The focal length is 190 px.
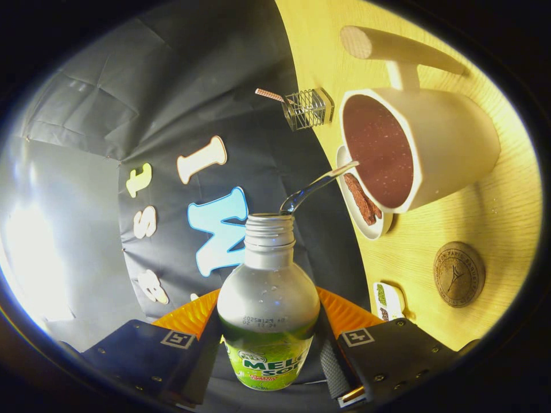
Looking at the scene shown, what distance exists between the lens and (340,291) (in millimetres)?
531

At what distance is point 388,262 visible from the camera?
0.294 m

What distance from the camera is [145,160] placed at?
924 mm

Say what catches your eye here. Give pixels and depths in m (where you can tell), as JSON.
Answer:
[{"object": "round brown coaster", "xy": [458, 274]}, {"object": "small white dish", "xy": [375, 231], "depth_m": 0.308}, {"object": "pale T-shaped stand", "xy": [396, 51]}, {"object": "small wire basket", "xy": [308, 107]}, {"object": "bottle", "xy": [268, 310], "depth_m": 0.082}, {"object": "cup", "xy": [412, 152]}]

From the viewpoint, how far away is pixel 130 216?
0.888 meters

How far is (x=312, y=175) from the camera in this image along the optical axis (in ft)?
2.039

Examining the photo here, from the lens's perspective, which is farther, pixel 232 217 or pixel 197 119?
pixel 197 119

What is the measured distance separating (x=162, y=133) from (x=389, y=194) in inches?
45.25

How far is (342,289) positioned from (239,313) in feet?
1.841

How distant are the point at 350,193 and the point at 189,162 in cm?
73.2

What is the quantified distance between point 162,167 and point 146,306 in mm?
951

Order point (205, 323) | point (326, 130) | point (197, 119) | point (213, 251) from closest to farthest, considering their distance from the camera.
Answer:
point (205, 323) → point (326, 130) → point (213, 251) → point (197, 119)

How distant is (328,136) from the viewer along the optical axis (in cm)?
46.7

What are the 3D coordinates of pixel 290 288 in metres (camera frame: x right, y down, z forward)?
(0.008, 0.050, 0.091)

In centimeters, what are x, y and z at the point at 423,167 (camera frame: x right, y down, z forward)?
(5.0, -1.6, 4.7)

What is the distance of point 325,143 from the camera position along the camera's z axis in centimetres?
51.7

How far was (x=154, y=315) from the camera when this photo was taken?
29.35 inches

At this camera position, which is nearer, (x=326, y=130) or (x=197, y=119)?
(x=326, y=130)
